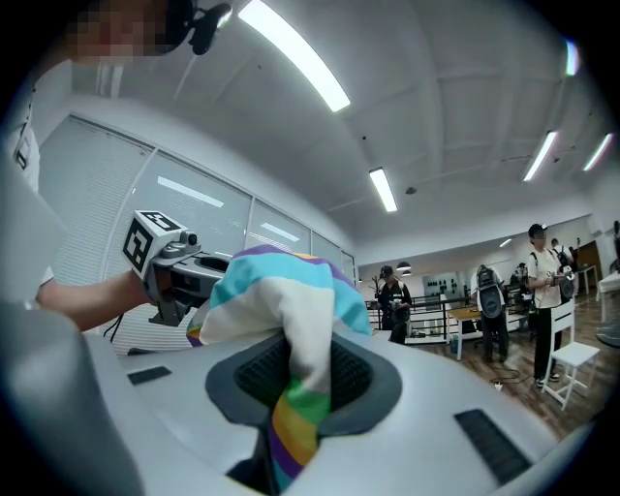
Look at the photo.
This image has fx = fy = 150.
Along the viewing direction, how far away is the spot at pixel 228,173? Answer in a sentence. The spot at pixel 228,173 is at a depth of 1.30 m.
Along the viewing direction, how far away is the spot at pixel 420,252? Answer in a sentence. The spot at pixel 420,252 is at a depth of 3.00 m.
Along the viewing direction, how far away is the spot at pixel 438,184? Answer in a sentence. The spot at pixel 438,184 is at a depth of 2.61 m.
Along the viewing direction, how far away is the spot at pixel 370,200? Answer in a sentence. The spot at pixel 370,200 is at a depth of 3.22 m.
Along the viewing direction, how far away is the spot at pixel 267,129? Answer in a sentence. The spot at pixel 267,129 is at a depth of 1.69 m.
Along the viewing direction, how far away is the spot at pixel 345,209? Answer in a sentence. The spot at pixel 345,209 is at a depth of 3.57 m.
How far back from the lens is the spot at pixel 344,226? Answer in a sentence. The distance between the camera and the spot at pixel 344,226 comes out to 3.56 m.
